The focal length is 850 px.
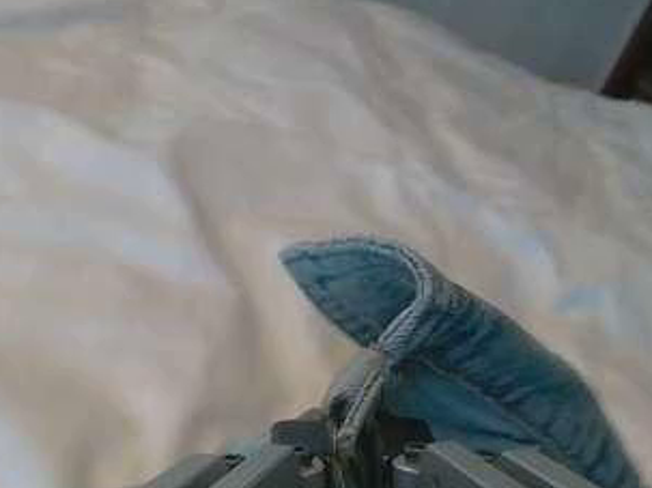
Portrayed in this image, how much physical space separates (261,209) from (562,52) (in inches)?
135.69

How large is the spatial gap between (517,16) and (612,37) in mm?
444

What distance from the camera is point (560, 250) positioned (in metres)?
0.647

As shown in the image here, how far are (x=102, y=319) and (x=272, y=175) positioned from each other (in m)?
0.210

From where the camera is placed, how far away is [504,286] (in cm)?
59.0

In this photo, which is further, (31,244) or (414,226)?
(414,226)

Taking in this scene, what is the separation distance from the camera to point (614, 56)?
12.251ft

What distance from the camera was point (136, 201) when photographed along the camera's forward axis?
456 mm

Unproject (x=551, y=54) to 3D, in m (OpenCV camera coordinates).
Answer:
(0.973, -0.819, 3.690)

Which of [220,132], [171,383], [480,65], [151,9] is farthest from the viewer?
[480,65]

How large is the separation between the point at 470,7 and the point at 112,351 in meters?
3.426

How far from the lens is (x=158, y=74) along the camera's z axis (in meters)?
0.705

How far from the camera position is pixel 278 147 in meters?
0.594

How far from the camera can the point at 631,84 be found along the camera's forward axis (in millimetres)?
3620

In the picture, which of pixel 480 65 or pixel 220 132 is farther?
pixel 480 65

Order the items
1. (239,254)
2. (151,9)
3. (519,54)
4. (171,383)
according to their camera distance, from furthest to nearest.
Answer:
(519,54) → (151,9) → (239,254) → (171,383)

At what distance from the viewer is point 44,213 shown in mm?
416

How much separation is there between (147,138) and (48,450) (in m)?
0.257

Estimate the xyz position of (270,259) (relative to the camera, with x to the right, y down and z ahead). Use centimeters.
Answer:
(-3.2, 0.8, 47.5)

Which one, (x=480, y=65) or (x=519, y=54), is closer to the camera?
(x=480, y=65)

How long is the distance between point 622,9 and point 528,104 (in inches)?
105.82

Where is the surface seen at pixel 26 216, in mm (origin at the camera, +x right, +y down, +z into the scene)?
(-146, -14, 409)

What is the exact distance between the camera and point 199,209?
0.476m
